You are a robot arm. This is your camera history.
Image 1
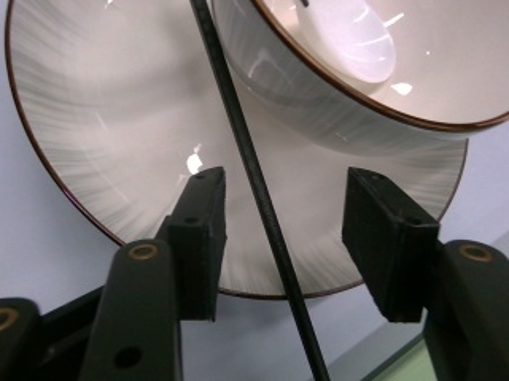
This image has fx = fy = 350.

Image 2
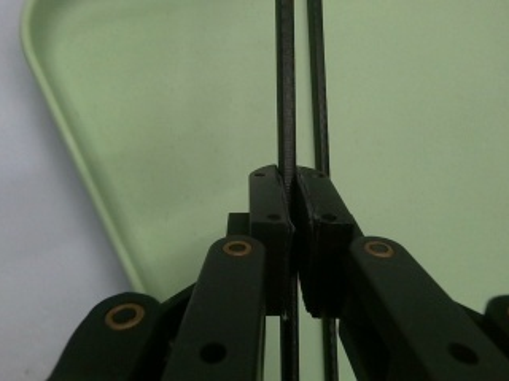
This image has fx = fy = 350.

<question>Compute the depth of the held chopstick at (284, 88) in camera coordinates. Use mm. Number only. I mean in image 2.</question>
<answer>103</answer>
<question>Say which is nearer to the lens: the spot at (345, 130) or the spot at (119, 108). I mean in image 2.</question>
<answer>spot at (119, 108)</answer>
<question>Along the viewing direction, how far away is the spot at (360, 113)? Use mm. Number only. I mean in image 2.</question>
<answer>182</answer>
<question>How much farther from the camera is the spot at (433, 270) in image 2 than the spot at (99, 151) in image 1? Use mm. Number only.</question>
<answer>58</answer>
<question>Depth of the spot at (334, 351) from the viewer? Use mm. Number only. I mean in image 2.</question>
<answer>144</answer>
